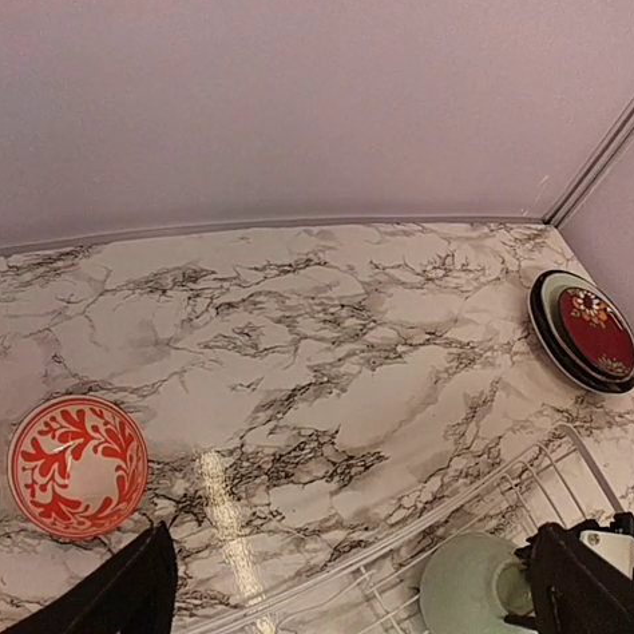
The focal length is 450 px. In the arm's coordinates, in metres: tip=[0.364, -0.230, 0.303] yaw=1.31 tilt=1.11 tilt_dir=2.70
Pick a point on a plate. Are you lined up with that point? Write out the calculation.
Plate: at (76, 472)
Spot straight below the gripper: (234, 595)
Gap right in the image ≈ -0.145 m
Gap up in the image ≈ 0.079 m
Image right, in the arm's axes = (cos(yaw), sin(yaw)) = (cos(1.31), sin(1.31)) = (0.258, 0.966)
Image up, in the arm's axes = (-sin(yaw), cos(yaw)) = (-0.966, 0.258)
Move = gap right * image right + gap up * image up = -0.145 * (0.258, 0.966) + 0.079 * (-0.966, 0.258) = (-0.114, -0.120) m
New position = tip + move = (0.364, -0.230) + (-0.114, -0.120) = (0.250, -0.350) m
Distance to move = sqrt((-0.114)^2 + (-0.120)^2) = 0.166 m
Lined up (within 0.02 m)? 0.166 >= 0.02, so no
